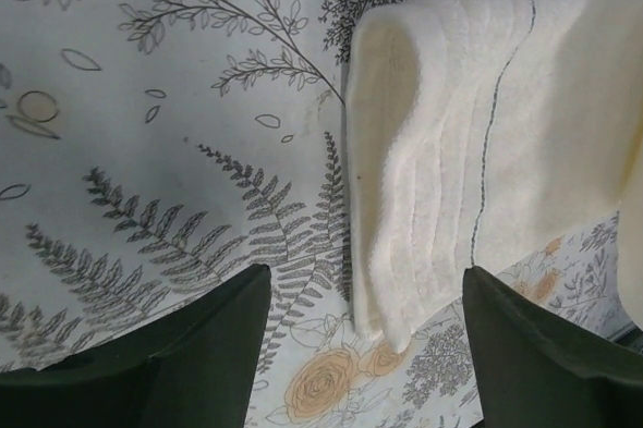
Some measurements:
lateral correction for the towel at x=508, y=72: right by 2.2 inches
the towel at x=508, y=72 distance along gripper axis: 3.3 inches
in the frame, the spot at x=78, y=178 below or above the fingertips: above
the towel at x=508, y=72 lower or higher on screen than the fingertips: higher
